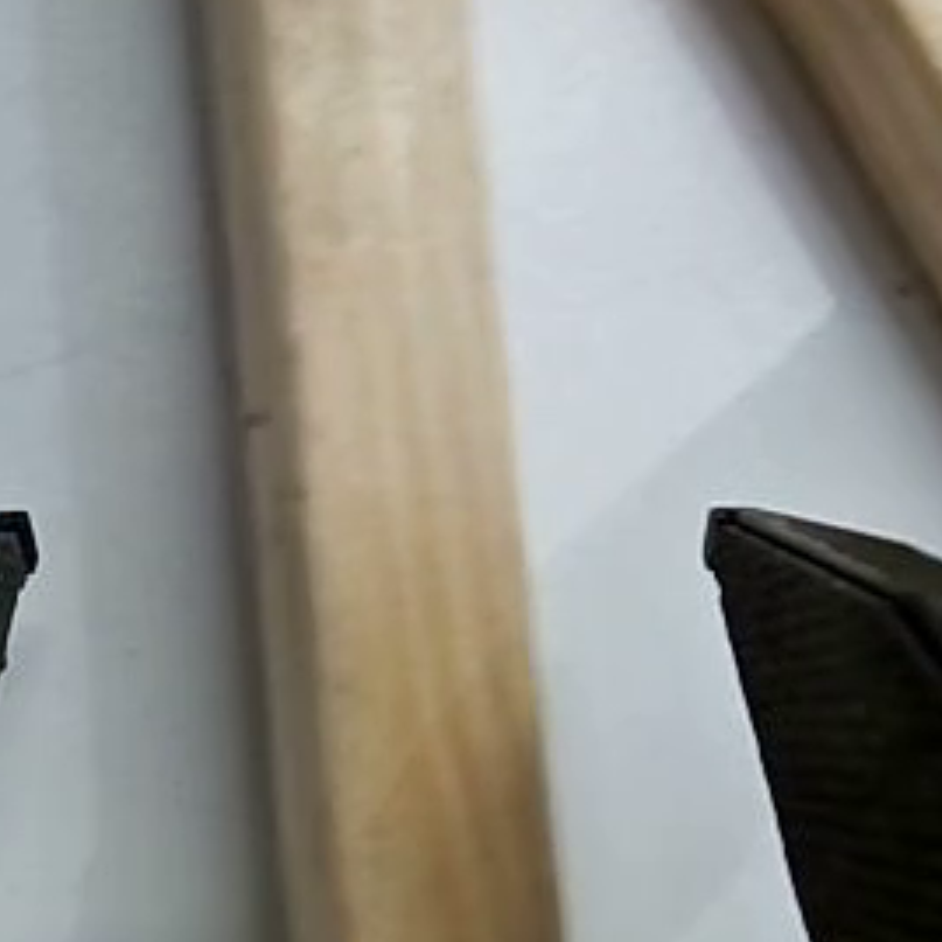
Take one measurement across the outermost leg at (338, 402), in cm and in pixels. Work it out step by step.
Real size ≈ 2.7 cm
Opposite edges: (243, 412), (505, 387)
Apparent size = √((505 − 243)² + (412 − 387)²) = 263 px
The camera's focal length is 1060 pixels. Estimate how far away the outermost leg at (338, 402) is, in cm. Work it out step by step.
Distance = focal length × real size ÷ apparent size = 1060 × 2.7 ÷ 263 = 10.9 cm
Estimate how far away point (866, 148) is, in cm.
12.4
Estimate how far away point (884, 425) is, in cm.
12.7
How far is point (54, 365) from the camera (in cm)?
11.2
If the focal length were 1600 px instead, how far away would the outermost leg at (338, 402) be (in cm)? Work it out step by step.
Distance = focal length × real size ÷ apparent size = 1600 × 2.7 ÷ 263 = 16.4 cm
